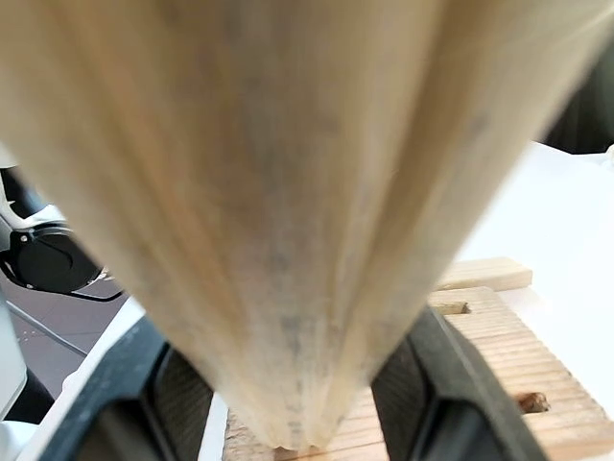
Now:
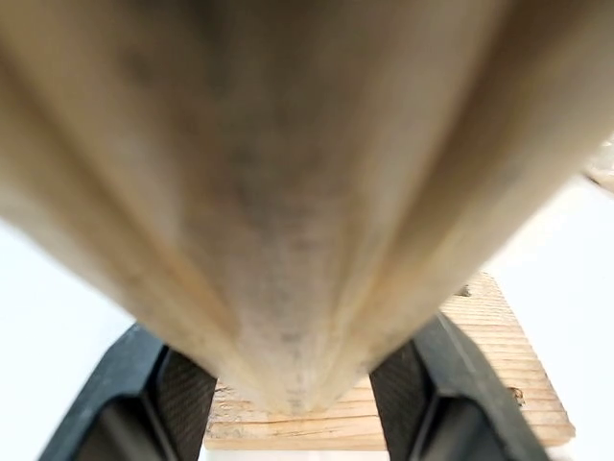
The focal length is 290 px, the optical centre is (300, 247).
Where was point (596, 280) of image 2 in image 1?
out of view
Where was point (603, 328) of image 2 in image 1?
out of view
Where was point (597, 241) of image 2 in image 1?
out of view
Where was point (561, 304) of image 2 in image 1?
out of view
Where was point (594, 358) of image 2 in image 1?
out of view
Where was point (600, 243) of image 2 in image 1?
out of view
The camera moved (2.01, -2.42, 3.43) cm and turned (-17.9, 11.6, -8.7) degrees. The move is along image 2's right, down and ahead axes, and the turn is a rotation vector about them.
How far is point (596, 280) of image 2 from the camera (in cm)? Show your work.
Same point in image 1: out of view, so can't triangulate
Depth by eye ≈ 29.8 cm
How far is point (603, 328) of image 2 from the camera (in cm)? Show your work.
Same point in image 1: out of view, so can't triangulate
Depth by eye ≈ 26.0 cm
